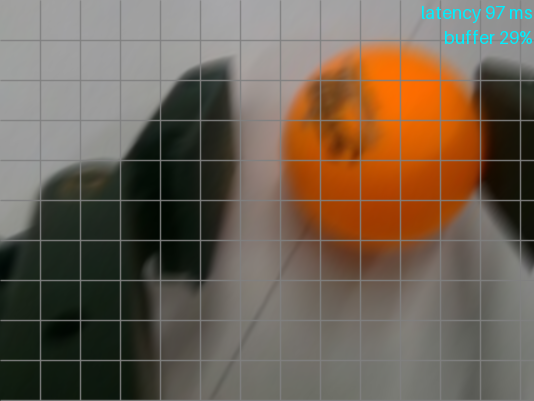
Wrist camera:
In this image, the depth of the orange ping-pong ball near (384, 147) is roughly 7.9 centimetres.
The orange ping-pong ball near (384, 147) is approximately 3.6 centimetres in width.
